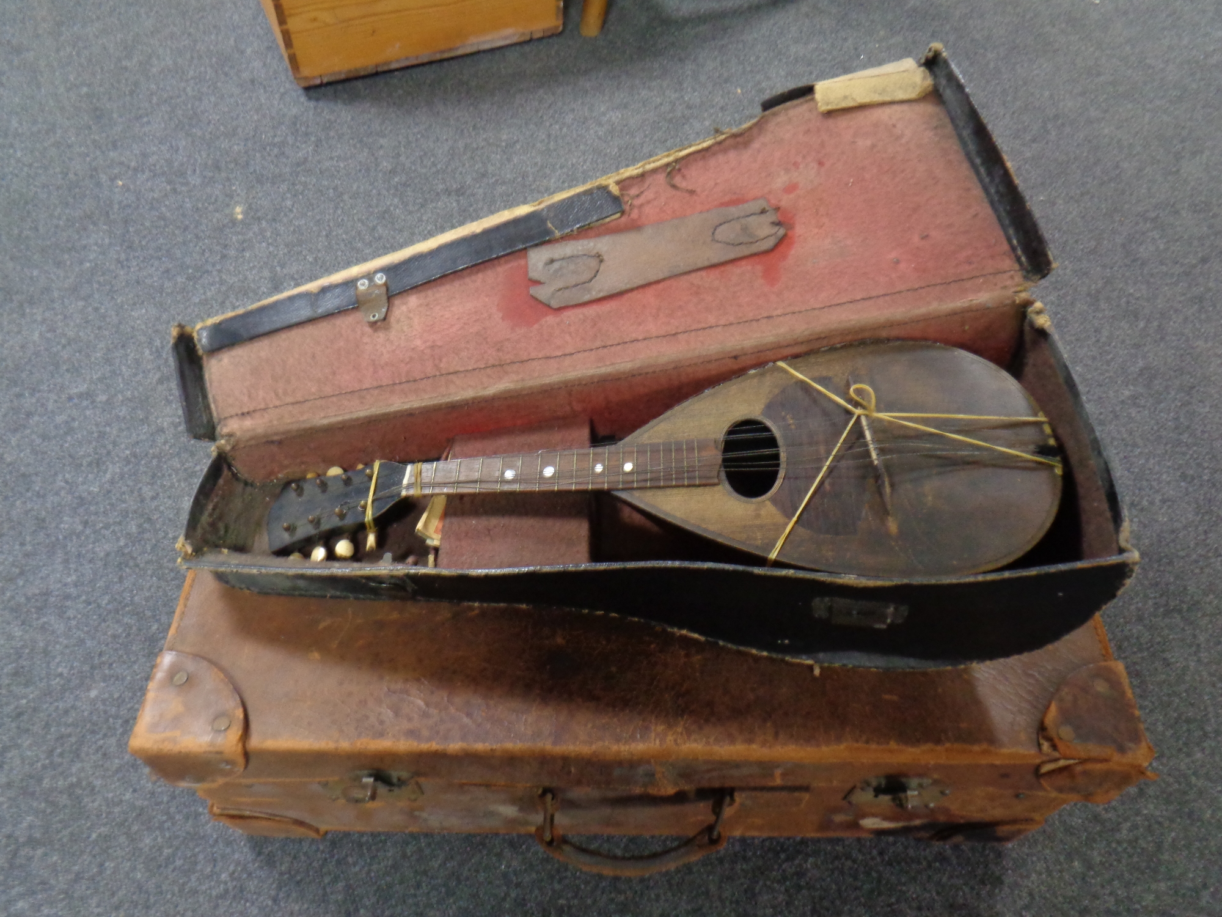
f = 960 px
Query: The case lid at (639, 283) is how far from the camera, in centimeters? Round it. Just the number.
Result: 76
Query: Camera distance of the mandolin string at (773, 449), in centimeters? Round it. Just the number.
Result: 71
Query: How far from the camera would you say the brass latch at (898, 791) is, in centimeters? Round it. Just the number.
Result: 70
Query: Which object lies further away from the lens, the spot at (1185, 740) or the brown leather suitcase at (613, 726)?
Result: spot at (1185, 740)
